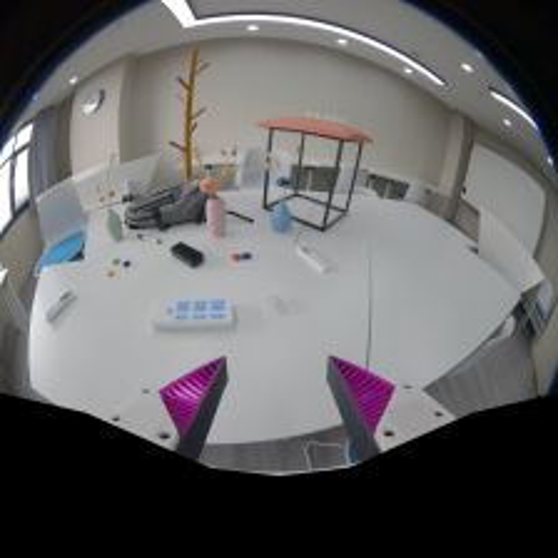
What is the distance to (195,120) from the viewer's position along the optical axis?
2056mm

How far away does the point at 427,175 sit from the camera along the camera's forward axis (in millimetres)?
3011

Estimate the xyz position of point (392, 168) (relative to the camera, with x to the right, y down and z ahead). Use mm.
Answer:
(1856, -1809, 2891)

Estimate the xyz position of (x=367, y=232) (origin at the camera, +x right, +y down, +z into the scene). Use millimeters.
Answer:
(434, -223, 999)

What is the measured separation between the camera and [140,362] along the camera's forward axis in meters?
0.396

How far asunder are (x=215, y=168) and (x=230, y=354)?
8.661 ft

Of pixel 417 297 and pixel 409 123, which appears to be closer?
pixel 417 297

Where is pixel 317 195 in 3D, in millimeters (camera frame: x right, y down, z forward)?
(245, -530, 1315)

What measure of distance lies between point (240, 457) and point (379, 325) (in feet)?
3.200

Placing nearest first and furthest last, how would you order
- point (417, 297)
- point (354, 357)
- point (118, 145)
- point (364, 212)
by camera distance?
point (354, 357), point (417, 297), point (364, 212), point (118, 145)

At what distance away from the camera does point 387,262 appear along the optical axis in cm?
80.8

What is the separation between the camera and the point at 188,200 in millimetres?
845

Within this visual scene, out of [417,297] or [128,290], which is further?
[417,297]

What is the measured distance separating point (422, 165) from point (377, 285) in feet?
12.291

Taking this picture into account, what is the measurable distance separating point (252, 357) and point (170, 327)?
0.212m

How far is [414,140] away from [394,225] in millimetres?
2945

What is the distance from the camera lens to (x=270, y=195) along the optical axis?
1.249 m

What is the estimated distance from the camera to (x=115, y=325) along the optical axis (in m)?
0.456

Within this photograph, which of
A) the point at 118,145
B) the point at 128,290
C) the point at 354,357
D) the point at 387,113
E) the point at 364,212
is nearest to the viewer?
the point at 354,357

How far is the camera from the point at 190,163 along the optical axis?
48.73 inches

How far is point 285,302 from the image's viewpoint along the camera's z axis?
593 mm

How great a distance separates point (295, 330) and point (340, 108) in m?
3.080

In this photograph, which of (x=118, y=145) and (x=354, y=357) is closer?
(x=354, y=357)
